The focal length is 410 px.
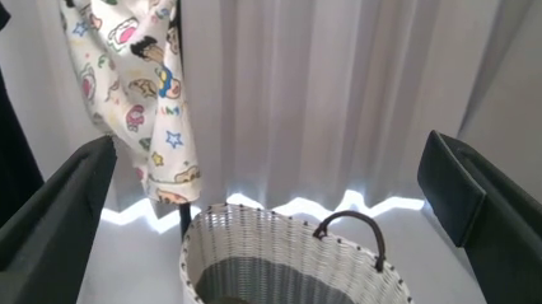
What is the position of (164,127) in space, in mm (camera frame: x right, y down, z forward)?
(-151, -34, 572)

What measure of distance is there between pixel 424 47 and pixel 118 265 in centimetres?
120.7

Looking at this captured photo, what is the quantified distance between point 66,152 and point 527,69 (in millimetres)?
1512

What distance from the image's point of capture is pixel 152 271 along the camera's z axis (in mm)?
1249

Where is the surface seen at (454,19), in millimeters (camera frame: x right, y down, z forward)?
(571, -414, 1325)

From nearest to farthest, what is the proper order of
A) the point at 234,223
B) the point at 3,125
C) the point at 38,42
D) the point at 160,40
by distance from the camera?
1. the point at 160,40
2. the point at 3,125
3. the point at 234,223
4. the point at 38,42

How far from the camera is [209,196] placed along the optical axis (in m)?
1.612

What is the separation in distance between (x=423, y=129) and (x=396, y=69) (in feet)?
0.883

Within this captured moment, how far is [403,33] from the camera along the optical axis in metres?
1.350

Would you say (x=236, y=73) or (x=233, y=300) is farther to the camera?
(x=236, y=73)

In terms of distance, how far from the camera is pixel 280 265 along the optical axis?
0.913 meters

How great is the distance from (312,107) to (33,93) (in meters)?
0.956

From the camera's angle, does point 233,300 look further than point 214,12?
No

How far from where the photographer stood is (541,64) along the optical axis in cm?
118.8

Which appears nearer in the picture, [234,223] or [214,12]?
[234,223]

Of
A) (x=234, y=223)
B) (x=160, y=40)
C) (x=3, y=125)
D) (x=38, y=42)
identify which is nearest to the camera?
(x=160, y=40)

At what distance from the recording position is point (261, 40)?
51.46 inches

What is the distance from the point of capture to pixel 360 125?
5.040 feet

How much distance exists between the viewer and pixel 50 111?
1362mm

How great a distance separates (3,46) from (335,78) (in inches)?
42.09

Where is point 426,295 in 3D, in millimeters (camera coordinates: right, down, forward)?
(470, 436, 1275)

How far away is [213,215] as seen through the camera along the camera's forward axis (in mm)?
880

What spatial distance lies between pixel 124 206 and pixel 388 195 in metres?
1.036
